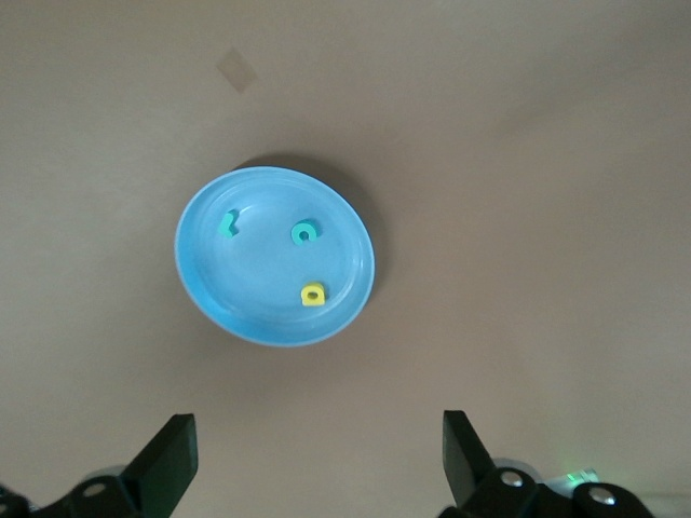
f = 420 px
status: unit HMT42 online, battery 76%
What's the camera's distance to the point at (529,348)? 47.3 centimeters
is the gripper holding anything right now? No, there's nothing between the gripper fingers.
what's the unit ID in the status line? The unit ID is HMT42.
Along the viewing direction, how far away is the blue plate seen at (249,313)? 45.8 centimeters
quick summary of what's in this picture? A round blue plate with three small letter-like pieces, two teal and one yellow, sits on a plain beige surface, with two black gripper fingers at the bottom edge.
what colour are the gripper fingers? The gripper fingers are black.
